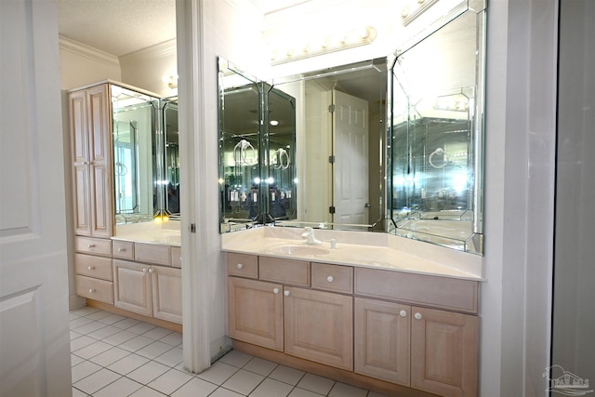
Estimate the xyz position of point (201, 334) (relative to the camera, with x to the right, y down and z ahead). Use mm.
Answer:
(-657, 926, 1886)

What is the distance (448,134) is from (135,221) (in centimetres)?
300

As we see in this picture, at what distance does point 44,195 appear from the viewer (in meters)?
1.04

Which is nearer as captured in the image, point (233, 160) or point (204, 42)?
point (204, 42)

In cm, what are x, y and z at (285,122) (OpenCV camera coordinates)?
(-10, -68, 246)

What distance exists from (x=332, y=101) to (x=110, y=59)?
9.01 ft

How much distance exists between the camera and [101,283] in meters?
2.78

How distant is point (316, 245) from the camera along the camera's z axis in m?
2.18

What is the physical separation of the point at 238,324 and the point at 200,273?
1.65 ft

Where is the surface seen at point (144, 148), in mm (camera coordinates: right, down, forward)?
(-1695, -556, 3062)

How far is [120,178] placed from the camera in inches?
113

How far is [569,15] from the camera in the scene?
2.11 ft

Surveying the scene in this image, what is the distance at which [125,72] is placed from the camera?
3.27 metres

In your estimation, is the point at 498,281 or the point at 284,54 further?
the point at 284,54

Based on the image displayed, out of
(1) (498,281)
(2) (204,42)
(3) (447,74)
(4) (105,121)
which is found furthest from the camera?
(4) (105,121)

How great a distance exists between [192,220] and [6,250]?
0.97 m

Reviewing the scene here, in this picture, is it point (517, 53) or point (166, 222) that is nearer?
point (517, 53)

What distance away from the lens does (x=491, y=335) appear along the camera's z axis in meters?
1.30

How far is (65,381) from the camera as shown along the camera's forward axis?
110 centimetres

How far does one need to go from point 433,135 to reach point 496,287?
0.91 meters

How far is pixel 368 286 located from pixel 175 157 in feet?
8.04

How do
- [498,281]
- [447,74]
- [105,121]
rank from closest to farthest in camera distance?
[498,281]
[447,74]
[105,121]

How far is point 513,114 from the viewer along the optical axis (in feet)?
2.96
